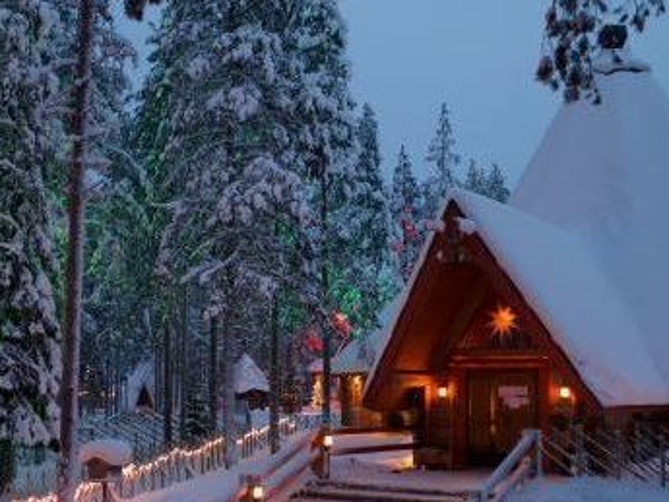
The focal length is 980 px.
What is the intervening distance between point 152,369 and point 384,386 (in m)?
38.8

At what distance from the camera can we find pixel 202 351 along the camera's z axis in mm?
60354

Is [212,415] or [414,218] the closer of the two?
[212,415]

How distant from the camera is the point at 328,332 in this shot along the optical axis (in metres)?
33.0

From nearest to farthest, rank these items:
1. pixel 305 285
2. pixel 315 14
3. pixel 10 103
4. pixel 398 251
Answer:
pixel 10 103, pixel 305 285, pixel 315 14, pixel 398 251

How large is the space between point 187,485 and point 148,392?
3448 cm

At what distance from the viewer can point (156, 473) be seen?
1007 inches

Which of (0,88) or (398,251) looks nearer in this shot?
(0,88)

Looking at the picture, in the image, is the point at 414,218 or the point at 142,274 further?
the point at 414,218

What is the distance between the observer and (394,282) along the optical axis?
61.8m

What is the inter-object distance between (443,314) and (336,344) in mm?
34846

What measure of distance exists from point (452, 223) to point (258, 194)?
25.9 ft

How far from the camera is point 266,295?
89.1 ft

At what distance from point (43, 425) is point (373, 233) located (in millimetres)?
21066

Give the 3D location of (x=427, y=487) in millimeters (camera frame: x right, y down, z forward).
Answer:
(1805, 4613, 19152)

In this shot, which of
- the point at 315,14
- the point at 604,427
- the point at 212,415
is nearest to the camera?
the point at 604,427

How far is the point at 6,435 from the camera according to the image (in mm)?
26455

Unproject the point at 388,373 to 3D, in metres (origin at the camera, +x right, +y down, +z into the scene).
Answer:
(1.20, 2.73, 21.94)

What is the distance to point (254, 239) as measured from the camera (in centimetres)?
2769

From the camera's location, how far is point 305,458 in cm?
2052

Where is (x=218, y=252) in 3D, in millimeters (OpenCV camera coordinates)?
(-3304, 55, 27600)

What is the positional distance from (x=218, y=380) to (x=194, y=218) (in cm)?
1861

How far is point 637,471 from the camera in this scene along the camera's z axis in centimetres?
1799
